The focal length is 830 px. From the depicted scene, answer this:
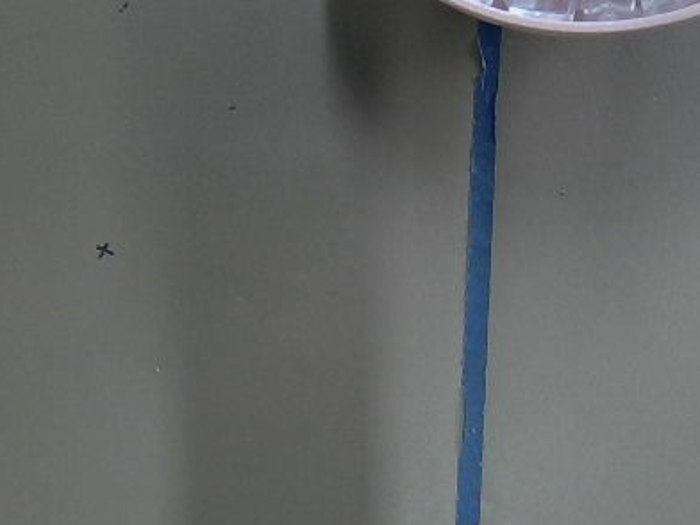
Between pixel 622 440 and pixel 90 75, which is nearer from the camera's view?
pixel 622 440

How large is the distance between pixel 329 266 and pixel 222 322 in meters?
0.055

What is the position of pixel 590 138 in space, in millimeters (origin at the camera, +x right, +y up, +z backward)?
(102, 53, -345)

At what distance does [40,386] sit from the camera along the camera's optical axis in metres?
0.388

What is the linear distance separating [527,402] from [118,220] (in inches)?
7.84

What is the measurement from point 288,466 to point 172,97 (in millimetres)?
173

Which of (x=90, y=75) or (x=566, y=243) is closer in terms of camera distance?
(x=566, y=243)

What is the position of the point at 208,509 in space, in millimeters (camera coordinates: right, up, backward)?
(-64, -112, -379)

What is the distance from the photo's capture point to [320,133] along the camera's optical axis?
362 mm

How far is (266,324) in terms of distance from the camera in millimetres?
370

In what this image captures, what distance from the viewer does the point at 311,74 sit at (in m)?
0.362

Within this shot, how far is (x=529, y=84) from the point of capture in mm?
347

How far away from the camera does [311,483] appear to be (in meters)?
0.371

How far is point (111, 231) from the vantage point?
379 millimetres

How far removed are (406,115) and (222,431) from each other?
6.42 inches

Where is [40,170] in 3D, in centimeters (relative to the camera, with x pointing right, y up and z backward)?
(-14.0, 4.2, -38.3)

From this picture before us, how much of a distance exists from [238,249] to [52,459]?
13.2 centimetres

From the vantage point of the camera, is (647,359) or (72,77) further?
(72,77)

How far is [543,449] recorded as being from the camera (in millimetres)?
354

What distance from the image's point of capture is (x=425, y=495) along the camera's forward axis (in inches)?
14.29

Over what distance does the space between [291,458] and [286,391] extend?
30 millimetres
